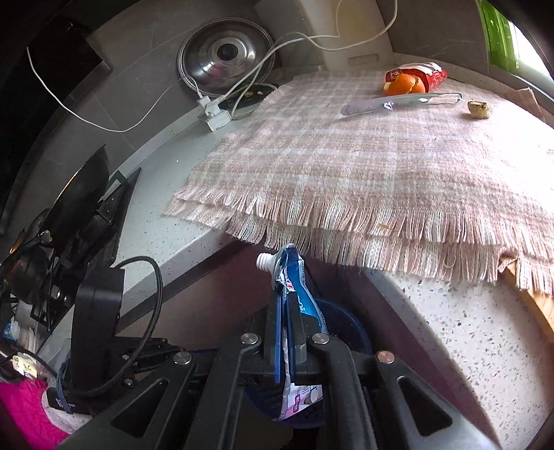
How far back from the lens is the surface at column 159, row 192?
About 33.3 centimeters.
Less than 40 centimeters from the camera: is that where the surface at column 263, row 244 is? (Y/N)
Y.
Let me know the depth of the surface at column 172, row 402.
About 4.4 centimeters.
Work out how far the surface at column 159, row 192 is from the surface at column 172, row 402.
About 36.6 centimeters.
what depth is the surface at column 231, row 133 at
About 32.6 centimeters.
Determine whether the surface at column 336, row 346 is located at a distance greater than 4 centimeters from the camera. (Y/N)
Y.
